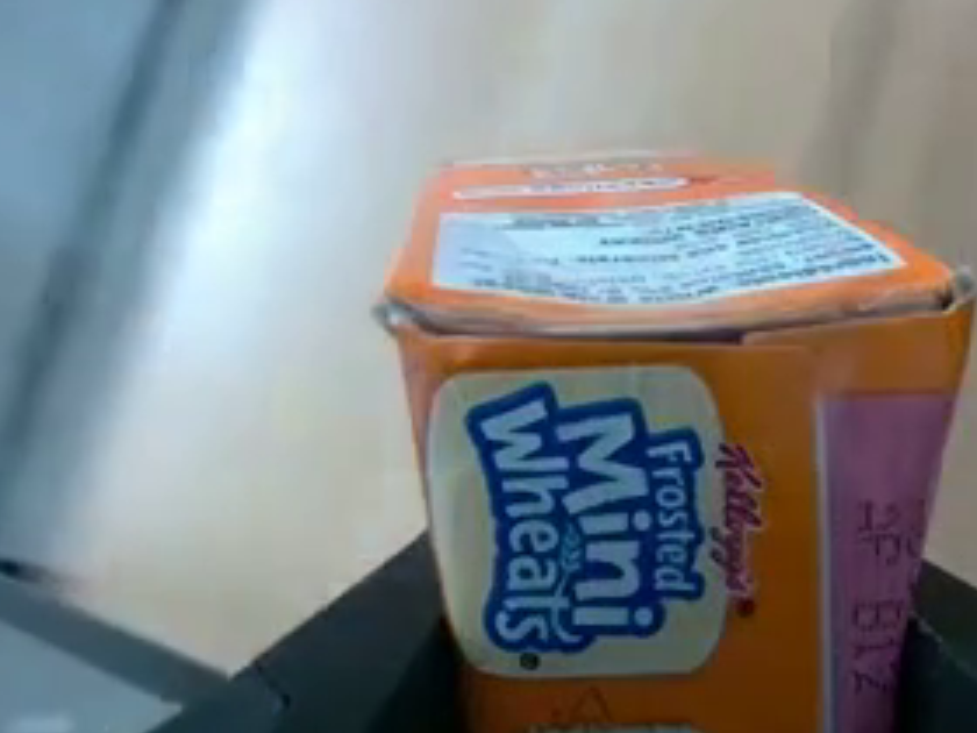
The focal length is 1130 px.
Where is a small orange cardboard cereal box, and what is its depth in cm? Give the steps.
Location: (685, 340)
Edge pixels: (441, 577), (912, 577)
Size in pixels = 912 − 441 = 471 px
True size ≈ 3.4 cm
Distance = focal length × true size / size in pixels = 1130 × 3.4 / 471 = 8.2 cm
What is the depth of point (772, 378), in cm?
7.7
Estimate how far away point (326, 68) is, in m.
0.547
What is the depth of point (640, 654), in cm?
8.1
